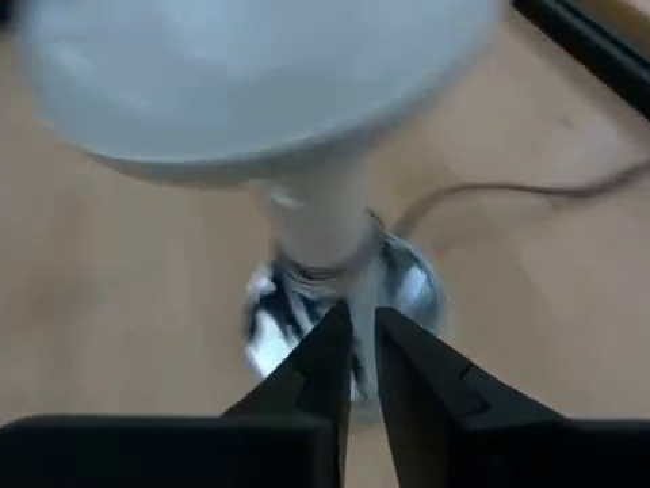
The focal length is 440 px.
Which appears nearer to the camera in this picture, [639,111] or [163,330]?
[163,330]

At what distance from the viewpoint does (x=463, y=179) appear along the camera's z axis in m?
0.27

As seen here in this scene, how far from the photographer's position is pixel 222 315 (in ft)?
0.77

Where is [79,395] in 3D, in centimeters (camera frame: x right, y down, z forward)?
(-12.3, 7.6, 21.9)

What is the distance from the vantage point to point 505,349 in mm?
210

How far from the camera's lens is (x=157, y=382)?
0.22 meters

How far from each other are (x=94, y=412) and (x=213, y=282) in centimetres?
8.6

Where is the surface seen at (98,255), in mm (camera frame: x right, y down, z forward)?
(-137, 7, 266)

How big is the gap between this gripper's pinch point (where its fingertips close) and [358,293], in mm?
110

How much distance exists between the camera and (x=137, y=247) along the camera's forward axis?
0.27 meters

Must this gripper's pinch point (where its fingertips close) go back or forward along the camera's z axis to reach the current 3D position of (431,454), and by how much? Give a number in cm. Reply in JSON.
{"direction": "back", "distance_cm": 4.0}

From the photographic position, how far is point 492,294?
0.23 meters

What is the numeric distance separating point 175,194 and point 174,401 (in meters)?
0.13

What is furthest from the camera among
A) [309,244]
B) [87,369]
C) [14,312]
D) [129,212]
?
[129,212]

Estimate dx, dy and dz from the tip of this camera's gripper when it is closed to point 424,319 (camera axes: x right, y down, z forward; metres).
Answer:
(0.040, 0.018, 0.111)

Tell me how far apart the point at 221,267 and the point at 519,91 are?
0.23 meters

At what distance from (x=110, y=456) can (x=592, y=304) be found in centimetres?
23.5

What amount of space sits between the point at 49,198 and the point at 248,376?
0.20 m

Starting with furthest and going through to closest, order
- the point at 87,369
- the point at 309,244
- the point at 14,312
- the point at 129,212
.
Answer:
the point at 129,212
the point at 14,312
the point at 87,369
the point at 309,244

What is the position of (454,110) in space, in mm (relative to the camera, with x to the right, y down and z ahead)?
(88, -90, 302)

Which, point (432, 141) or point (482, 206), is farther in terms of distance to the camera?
point (432, 141)

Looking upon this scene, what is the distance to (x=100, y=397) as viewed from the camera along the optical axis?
0.22 metres

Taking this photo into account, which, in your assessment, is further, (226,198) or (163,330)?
(226,198)

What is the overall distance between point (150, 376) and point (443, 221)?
177mm

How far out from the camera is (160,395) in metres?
0.21

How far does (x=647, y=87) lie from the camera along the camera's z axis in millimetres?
279

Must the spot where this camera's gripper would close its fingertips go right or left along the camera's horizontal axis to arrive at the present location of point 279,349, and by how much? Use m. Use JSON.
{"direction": "left", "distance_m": 0.031}
